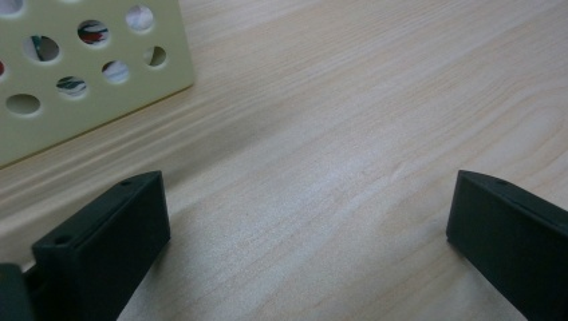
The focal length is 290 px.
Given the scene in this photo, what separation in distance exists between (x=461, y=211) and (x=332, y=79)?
0.081 meters

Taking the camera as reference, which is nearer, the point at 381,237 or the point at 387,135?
the point at 381,237

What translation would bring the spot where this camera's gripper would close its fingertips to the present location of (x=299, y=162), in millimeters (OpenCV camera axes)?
(-4, -7, -2)

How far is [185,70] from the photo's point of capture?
0.402 ft

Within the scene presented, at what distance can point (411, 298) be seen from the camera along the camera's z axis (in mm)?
86

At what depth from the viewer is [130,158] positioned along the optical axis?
0.365 feet

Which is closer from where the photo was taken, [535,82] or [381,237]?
[381,237]

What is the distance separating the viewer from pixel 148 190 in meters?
0.072

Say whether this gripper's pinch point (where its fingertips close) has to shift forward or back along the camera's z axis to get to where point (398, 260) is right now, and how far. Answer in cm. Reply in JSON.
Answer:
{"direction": "back", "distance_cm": 2.2}

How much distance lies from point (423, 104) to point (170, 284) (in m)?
0.122

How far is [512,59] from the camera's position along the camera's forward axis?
0.479 ft

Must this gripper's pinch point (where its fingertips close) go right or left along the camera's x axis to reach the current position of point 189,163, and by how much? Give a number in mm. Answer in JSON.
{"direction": "left", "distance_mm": 45}

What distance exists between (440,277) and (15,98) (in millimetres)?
145

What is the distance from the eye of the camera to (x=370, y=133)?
119 millimetres

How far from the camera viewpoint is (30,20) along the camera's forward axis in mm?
80

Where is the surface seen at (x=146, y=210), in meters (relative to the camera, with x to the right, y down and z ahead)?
(-0.034, 0.012, 0.072)

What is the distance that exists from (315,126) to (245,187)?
0.129ft

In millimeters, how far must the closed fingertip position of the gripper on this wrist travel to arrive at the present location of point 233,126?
38

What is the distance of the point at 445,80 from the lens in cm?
13.7

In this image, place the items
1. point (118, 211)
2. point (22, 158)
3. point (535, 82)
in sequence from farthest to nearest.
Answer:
1. point (535, 82)
2. point (22, 158)
3. point (118, 211)

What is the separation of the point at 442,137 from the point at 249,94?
84mm

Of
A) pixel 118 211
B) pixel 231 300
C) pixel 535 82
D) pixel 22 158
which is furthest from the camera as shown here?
pixel 535 82

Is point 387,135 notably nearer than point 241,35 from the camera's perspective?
Yes

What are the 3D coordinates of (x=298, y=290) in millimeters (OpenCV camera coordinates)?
(4, 39, 87)

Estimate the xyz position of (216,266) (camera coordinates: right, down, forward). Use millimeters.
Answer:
(-21, 33, 90)

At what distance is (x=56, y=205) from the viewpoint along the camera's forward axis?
0.100 meters

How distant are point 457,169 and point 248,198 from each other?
0.261 feet
